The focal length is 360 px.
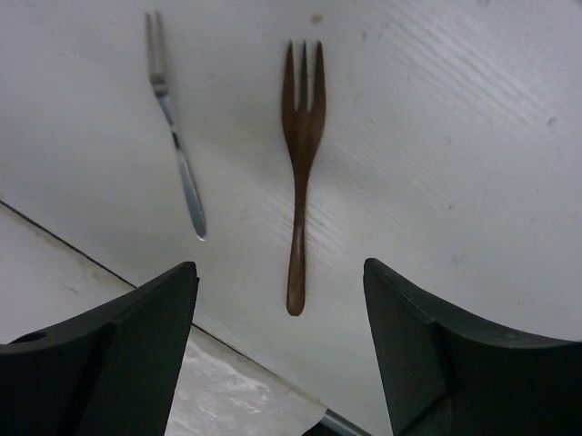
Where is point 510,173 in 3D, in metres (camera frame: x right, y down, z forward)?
(0.118, -0.025, 0.194)

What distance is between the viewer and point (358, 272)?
22.8 centimetres

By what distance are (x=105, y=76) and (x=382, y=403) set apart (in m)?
0.289

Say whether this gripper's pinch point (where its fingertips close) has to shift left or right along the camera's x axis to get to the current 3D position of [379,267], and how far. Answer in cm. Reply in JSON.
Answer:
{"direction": "right", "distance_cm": 3.6}

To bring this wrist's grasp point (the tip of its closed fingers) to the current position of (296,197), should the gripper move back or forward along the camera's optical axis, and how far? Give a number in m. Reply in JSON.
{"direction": "forward", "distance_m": 0.061}

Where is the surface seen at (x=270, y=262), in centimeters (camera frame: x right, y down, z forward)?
(-1.4, 2.7, 23.3)

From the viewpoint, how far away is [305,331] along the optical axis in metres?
0.253

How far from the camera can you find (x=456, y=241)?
0.213m

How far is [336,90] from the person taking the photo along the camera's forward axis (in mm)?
187

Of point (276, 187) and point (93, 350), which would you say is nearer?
point (93, 350)

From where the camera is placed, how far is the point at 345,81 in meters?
0.185

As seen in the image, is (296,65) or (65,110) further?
(65,110)

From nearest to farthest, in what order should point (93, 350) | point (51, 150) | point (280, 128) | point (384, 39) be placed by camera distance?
point (93, 350), point (384, 39), point (280, 128), point (51, 150)

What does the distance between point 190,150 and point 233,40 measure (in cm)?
6.5

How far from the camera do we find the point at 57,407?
0.062 metres

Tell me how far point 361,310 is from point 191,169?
0.142 m

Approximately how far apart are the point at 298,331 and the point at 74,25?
227 mm

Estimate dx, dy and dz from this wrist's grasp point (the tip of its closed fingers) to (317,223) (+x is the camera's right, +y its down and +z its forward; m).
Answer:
(0.020, -0.017, 0.069)

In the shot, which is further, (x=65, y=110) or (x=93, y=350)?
(x=65, y=110)

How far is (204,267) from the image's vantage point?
9.47 inches

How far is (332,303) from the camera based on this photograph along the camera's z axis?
240 millimetres

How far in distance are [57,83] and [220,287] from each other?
0.156 metres

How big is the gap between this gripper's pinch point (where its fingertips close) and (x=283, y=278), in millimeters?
90

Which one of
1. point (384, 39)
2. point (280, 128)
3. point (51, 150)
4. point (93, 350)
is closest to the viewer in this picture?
point (93, 350)

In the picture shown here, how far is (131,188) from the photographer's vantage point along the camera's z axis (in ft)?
0.734

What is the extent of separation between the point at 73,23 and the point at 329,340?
0.246 m

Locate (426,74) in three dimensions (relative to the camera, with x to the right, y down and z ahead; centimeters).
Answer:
(6.7, -7.3, 17.9)
